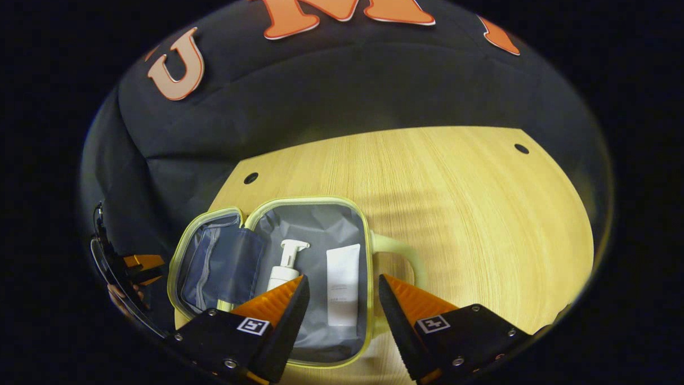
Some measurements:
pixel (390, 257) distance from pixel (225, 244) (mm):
315
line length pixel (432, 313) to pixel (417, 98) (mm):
468
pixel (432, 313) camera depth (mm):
73
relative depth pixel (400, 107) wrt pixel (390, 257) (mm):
142
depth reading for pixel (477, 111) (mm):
352
